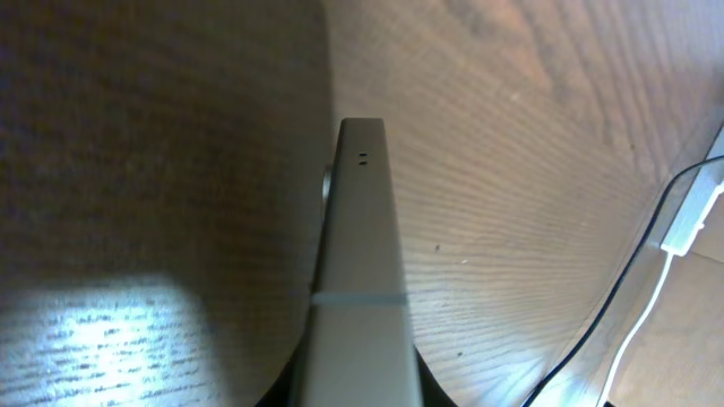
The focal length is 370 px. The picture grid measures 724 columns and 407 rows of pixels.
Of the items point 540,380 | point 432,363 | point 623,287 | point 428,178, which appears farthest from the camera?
point 623,287

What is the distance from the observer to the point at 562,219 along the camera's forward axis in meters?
0.233

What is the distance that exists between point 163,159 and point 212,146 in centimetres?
1.0

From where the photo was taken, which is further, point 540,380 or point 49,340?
point 540,380

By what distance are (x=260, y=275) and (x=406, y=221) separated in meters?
0.056

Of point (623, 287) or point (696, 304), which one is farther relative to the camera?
point (696, 304)

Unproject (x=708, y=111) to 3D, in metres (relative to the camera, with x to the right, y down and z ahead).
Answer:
(0.371, -0.100, 0.392)

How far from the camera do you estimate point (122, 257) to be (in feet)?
0.251

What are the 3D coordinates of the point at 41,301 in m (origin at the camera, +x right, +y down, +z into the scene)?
(-0.062, 0.019, 0.070)

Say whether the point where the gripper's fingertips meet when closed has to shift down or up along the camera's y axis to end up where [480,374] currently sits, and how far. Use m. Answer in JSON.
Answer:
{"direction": "down", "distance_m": 0.079}

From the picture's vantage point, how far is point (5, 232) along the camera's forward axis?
0.063m

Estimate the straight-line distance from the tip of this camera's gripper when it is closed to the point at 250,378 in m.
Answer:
0.042

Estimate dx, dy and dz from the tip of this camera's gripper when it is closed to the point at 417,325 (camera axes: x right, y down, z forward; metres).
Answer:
(0.025, 0.021, 0.070)

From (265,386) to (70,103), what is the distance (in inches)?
3.72

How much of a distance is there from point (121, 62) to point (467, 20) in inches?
3.84

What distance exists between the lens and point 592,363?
19.81 inches

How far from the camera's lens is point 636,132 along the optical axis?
0.869 ft

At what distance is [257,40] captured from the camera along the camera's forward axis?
0.078 metres

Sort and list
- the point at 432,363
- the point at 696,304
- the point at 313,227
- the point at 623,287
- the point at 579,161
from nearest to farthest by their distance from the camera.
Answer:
the point at 313,227 → the point at 432,363 → the point at 579,161 → the point at 623,287 → the point at 696,304

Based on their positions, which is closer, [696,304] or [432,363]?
[432,363]

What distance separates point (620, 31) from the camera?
188 millimetres

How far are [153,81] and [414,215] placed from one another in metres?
0.092

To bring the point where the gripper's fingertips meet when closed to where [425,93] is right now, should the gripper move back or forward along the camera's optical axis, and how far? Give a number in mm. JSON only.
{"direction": "forward", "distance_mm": 21}

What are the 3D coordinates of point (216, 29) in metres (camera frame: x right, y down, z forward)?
(-0.030, -0.035, 0.073)

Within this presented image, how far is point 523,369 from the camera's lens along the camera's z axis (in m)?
0.301

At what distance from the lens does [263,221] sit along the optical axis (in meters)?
0.095

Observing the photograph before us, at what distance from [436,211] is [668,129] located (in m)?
0.299
